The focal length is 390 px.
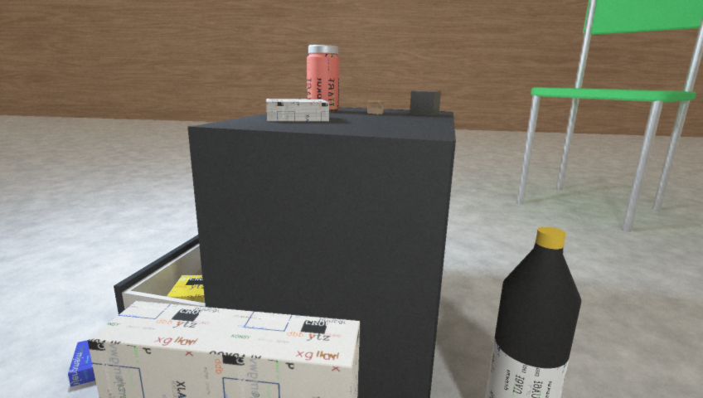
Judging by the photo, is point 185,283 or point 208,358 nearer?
point 208,358

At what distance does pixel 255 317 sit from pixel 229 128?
0.241m

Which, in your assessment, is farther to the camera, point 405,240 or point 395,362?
point 395,362

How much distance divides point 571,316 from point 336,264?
0.276 metres

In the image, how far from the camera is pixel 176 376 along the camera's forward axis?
0.297m

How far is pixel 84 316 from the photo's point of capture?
0.802m

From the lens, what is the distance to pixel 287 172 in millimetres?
469

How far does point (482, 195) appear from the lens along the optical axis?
172.5 cm

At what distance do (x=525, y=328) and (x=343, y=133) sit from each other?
0.312 meters

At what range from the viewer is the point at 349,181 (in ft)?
1.488

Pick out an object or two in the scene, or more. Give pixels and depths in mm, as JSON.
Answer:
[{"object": "jar", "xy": [323, 75], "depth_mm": 709}, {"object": "bottle", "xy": [535, 323], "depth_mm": 450}, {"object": "block", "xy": [375, 107], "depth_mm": 710}, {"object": "box", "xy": [297, 110], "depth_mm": 564}]

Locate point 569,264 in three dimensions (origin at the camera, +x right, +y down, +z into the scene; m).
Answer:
(0.602, 0.182, 1.080)

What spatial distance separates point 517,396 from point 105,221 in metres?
1.333

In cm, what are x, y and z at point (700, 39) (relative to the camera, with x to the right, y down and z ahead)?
(123.5, -56.5, 138.9)

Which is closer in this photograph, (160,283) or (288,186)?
(288,186)

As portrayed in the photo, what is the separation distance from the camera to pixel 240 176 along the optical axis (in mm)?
485

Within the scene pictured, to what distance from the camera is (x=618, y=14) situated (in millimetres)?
1567

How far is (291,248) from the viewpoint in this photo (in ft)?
1.630
